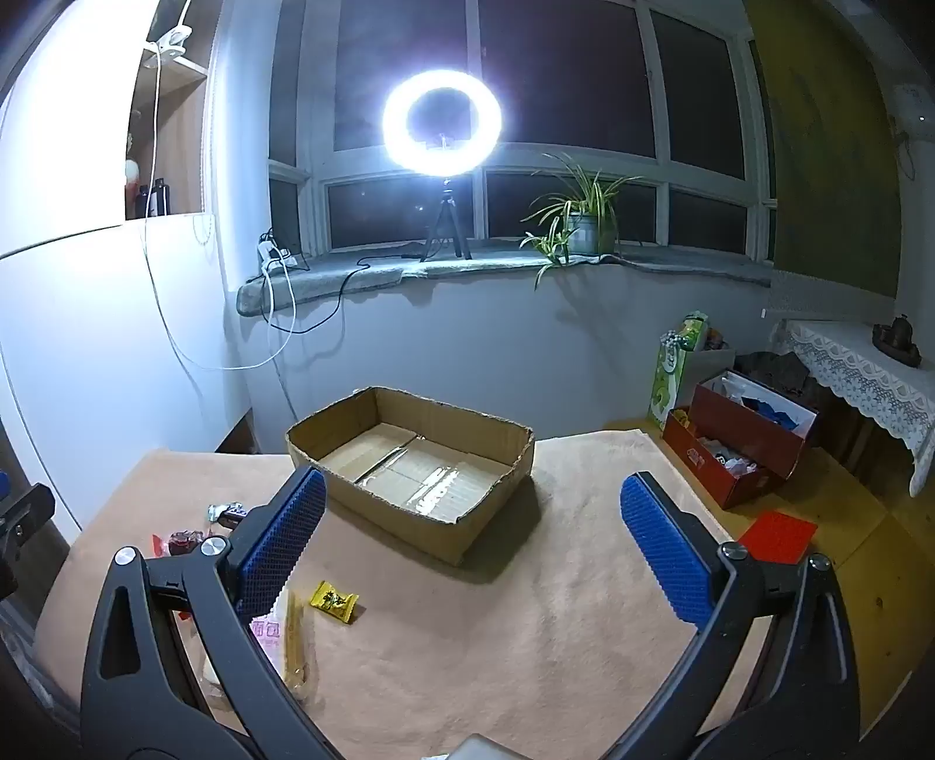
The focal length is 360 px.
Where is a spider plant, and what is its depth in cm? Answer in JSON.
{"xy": [553, 247], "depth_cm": 68.5}
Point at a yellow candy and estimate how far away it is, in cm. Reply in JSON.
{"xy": [332, 603], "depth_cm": 24.3}
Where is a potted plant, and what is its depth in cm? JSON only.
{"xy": [585, 212], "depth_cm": 70.7}
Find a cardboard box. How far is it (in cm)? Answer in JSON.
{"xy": [423, 468], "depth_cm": 42.7}
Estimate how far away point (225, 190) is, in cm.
66.4
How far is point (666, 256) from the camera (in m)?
1.011
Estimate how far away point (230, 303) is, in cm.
73.6
